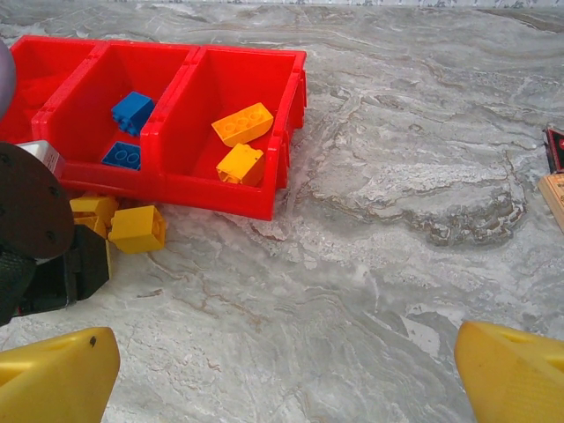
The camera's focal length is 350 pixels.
| the table at x=370, y=264 distance from lens | 31.0cm. |
| spatial distance the table at x=370, y=264 to point x=340, y=191 | 8.5cm. |
| point x=276, y=323 depth from viewpoint | 28.9cm. |
| point x=356, y=373 to point x=177, y=302 straight line | 16.2cm. |
| point x=340, y=191 depth from viewpoint | 35.6cm. |
| point x=177, y=302 camera distance | 30.6cm. |
| larger camera distance point x=337, y=70 or point x=356, y=373 | Point x=337, y=70. |
